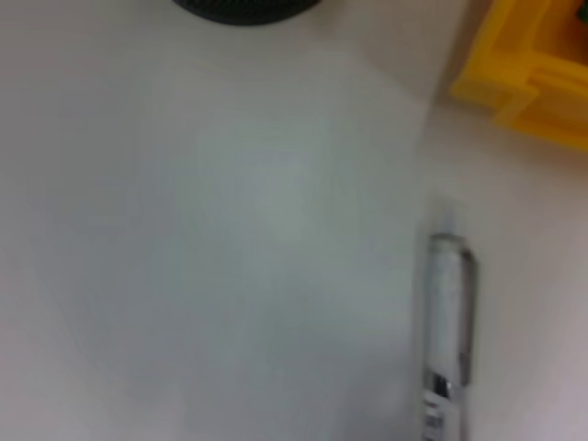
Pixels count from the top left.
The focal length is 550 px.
**What's the camera's distance to the surface at (x=414, y=319)? Tell me briefly.**
Approximately 0.185 meters.

**What's the camera's distance to the surface at (x=12, y=401)? Tell me briefly.**
Approximately 0.189 meters.

**What's the camera's distance to the surface at (x=149, y=390)? Tell me briefly.**
Approximately 0.188 meters.

